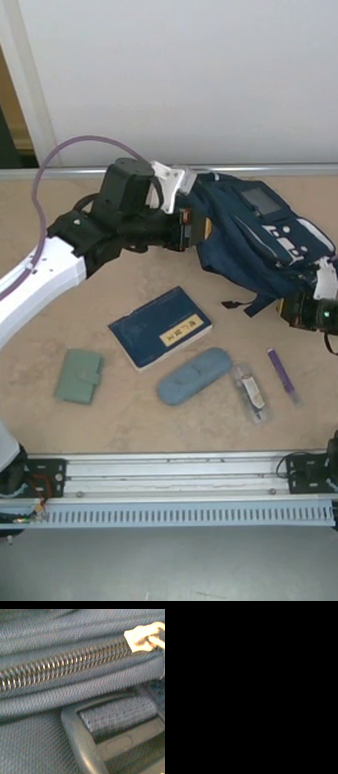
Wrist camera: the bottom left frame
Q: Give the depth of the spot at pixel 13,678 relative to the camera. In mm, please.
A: 80 mm
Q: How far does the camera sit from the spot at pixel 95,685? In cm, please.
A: 8.9 cm
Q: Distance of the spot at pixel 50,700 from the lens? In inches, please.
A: 3.3 in
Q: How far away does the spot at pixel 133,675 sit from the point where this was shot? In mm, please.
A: 91 mm
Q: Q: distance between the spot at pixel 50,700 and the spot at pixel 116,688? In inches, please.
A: 1.7 in
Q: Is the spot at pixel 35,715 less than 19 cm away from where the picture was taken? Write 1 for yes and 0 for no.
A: 1
